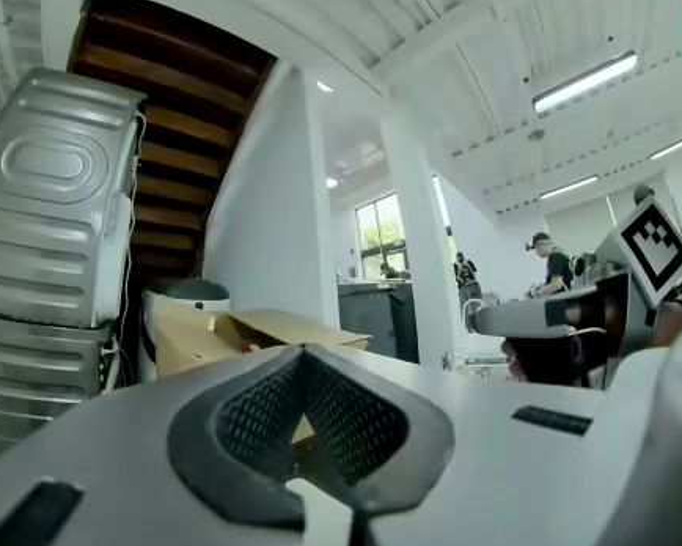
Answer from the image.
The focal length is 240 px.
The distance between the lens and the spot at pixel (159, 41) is 2.2 feet.
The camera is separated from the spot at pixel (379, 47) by 4.2 feet.
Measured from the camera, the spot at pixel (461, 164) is 10.1 feet away.
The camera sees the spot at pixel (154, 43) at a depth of 2.2 feet.
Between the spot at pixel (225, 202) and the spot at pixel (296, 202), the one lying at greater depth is the spot at pixel (225, 202).
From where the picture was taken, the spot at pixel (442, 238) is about 5.2 feet away.
